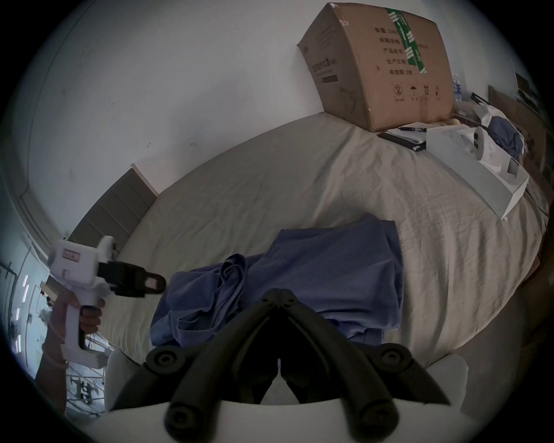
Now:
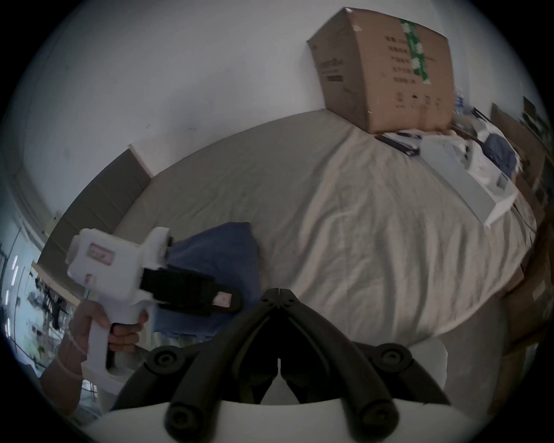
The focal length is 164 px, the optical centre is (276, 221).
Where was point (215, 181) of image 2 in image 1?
[216, 196]
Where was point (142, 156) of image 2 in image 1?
[146, 174]
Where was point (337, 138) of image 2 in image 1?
[338, 140]
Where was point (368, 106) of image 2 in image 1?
[367, 103]
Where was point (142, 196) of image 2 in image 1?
[148, 215]
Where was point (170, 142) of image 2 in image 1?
[172, 159]
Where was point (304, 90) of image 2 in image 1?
[300, 95]
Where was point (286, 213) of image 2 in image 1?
[288, 227]
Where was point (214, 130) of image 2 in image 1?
[214, 144]
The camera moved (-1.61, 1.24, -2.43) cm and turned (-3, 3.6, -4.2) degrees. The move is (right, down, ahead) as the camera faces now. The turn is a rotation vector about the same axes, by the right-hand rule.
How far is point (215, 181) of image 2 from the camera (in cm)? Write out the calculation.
In image 1: (216, 196)
Lens distortion: small
Corrected for the turn = (216, 196) rotated by (3, -3.6, 4.2) degrees = (206, 181)
Shift in x = 206 - 215 = -9 px, too small to triangulate
Estimated depth ≈ 53.8 cm
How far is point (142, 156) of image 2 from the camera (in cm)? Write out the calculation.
In image 1: (146, 174)
Lens distortion: too large to triangulate
Estimated depth ≈ 100.8 cm
